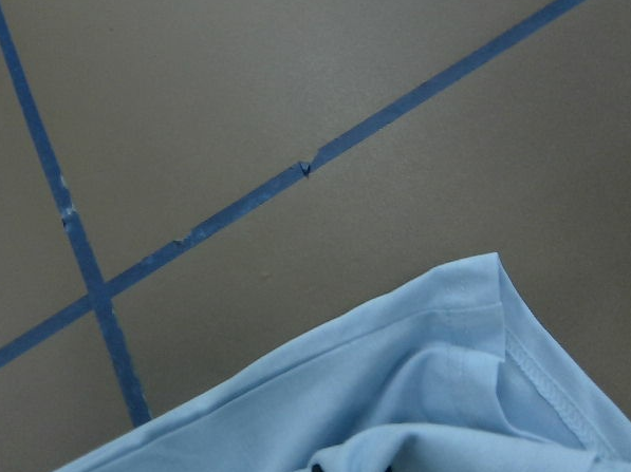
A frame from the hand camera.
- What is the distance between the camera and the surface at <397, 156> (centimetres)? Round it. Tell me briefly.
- About 25 cm.
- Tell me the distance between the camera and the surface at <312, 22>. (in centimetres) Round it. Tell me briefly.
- Roughly 30 cm.
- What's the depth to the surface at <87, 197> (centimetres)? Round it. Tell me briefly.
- Somewhere near 28 cm.
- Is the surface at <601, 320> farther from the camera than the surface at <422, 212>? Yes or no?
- no
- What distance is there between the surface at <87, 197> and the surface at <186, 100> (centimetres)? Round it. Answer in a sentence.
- I get 8 cm.
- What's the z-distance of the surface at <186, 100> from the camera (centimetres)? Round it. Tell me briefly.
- Roughly 30 cm from the viewpoint.
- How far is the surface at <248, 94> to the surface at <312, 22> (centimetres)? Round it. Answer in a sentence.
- It's about 6 cm.
